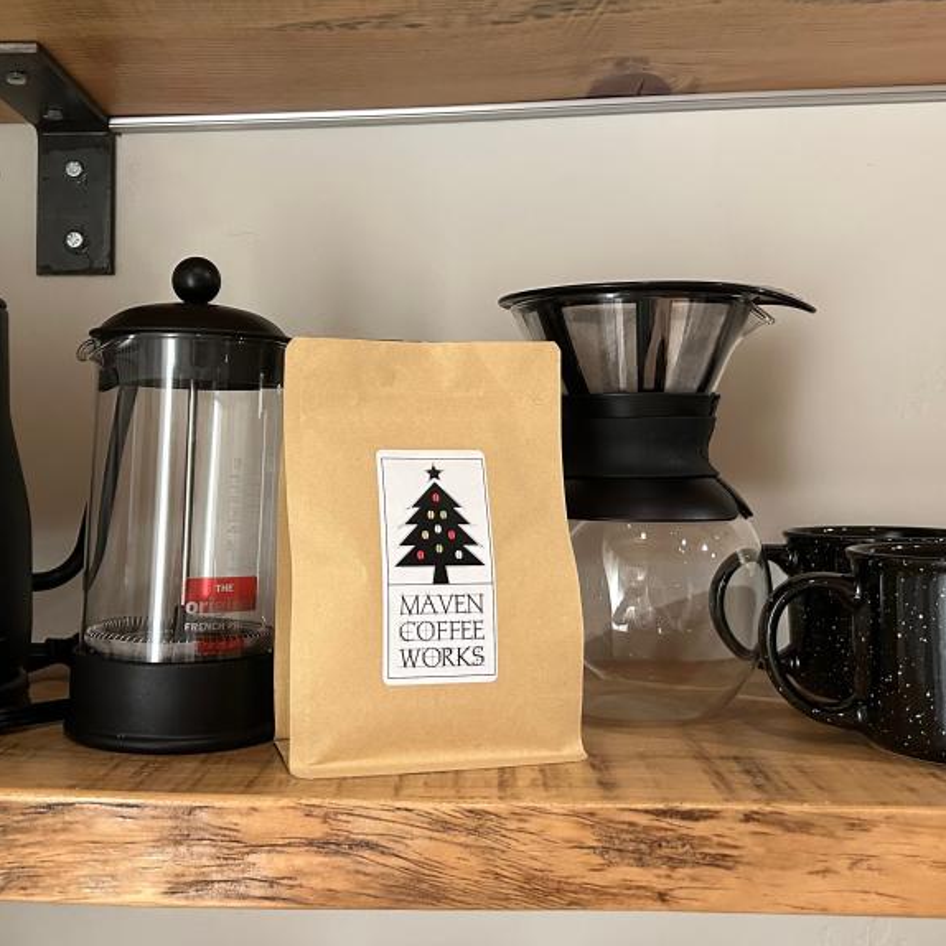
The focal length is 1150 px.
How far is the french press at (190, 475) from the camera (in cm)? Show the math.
Opposite edges: (191, 256), (172, 752)
Actual size ≈ 29.8 cm
Size in the image = sqrt((191 - 172)^2 + (752 - 256)^2) = 496 px
Depth = focal length * actual size / size in the image = 1150 * 29.8 / 496 = 69.1 cm
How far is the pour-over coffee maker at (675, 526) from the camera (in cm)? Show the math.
Opposite edges: (656, 279), (656, 721)
Actual size ≈ 26.6 cm
Size in the image = 721 - 279 = 442 px
Depth = focal length * actual size / size in the image = 1150 * 26.6 / 442 = 69.2 cm
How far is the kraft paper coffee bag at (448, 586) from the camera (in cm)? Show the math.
Opposite edges: (428, 342), (428, 771)
Actual size ≈ 23.2 cm
Size in the image = 771 - 342 = 429 px
Depth = focal length * actual size / size in the image = 1150 * 23.2 / 429 = 62.2 cm
